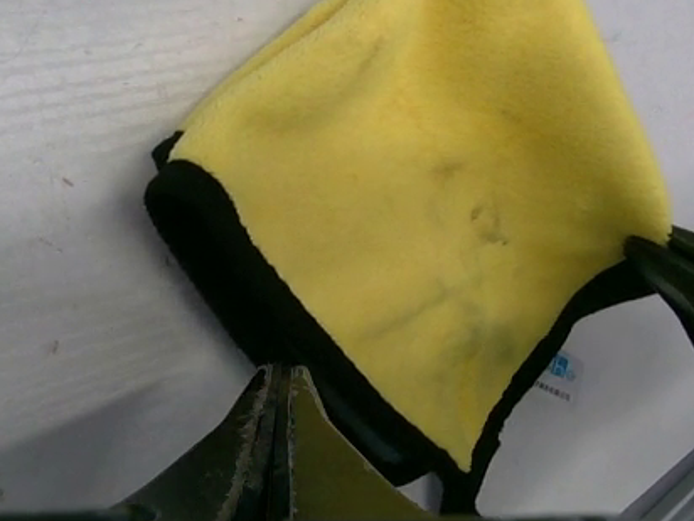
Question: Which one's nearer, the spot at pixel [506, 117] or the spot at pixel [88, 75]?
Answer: spot at pixel [88, 75]

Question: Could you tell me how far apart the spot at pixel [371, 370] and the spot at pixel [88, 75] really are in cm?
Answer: 11.7

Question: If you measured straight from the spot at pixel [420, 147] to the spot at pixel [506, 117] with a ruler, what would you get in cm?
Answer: 3.0

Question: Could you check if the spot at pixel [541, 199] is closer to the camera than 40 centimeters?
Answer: Yes.

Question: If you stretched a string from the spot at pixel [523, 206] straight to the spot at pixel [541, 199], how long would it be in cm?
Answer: 0.6

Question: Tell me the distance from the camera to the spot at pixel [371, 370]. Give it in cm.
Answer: 20.6

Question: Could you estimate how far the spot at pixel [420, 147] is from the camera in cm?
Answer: 21.1

